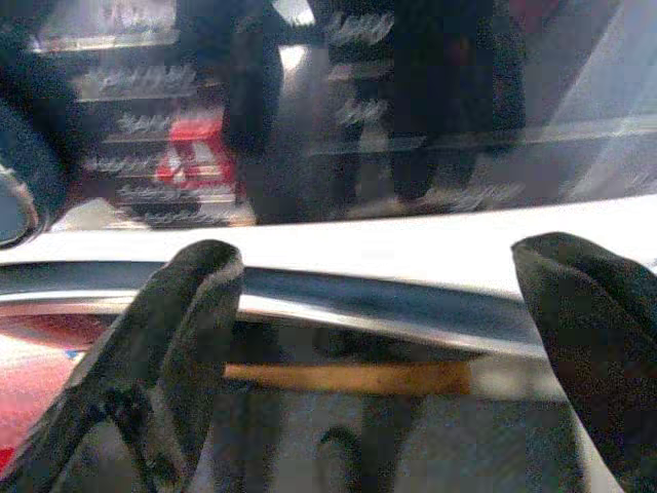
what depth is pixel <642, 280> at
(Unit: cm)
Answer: 7.1 cm.
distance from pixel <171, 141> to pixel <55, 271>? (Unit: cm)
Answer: 12.1 cm.
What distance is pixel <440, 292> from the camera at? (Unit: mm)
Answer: 195 mm.
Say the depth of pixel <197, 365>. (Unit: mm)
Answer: 74 mm.
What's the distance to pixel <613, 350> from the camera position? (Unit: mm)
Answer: 71 mm.
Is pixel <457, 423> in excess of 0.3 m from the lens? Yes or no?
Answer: Yes.
